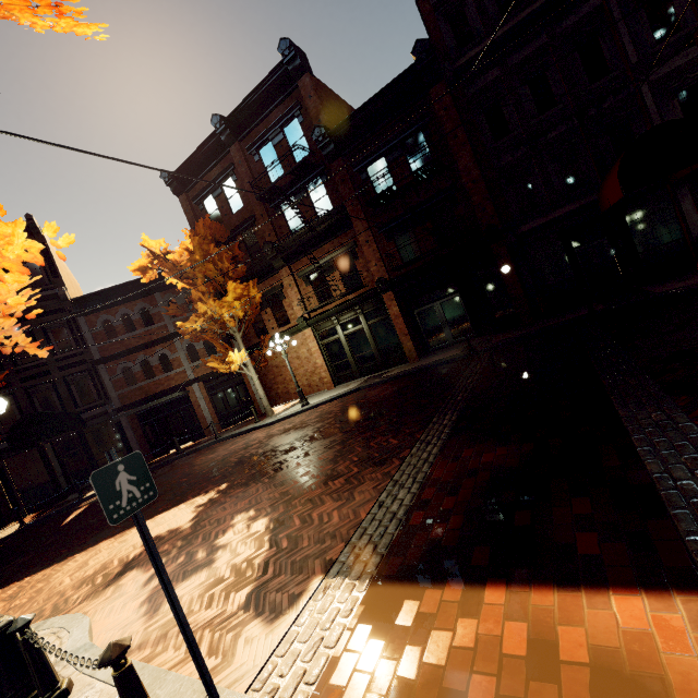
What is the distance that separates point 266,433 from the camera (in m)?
14.3

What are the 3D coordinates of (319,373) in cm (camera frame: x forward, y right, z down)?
(1925, -165, 135)

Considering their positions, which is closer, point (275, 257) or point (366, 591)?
point (366, 591)

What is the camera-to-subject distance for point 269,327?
2036cm

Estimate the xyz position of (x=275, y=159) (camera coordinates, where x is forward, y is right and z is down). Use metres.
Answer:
(17.92, -3.78, -9.72)

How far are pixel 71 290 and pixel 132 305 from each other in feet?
16.0

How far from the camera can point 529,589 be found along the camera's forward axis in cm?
269

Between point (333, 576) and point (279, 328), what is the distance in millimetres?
17100

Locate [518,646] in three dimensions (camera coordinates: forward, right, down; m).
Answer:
(2.31, 1.12, 1.97)

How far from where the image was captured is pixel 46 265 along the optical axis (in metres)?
18.7

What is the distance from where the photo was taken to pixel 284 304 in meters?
19.5

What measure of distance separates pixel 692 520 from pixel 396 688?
2.56 meters

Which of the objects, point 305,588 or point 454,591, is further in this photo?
point 305,588

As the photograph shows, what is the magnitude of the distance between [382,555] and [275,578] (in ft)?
4.47

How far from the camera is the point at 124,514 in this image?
7.94 feet

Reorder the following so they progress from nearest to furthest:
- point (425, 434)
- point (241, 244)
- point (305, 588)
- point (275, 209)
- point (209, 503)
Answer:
point (305, 588) < point (425, 434) < point (209, 503) < point (275, 209) < point (241, 244)

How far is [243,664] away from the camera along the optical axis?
120 inches

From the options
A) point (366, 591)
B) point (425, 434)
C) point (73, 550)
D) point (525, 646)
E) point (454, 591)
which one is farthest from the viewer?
point (73, 550)

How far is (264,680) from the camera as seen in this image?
283cm

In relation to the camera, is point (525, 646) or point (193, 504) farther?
point (193, 504)

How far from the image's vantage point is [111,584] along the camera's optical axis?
585 cm

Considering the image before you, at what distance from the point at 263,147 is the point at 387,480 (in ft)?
60.6

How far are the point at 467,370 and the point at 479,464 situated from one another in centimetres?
647
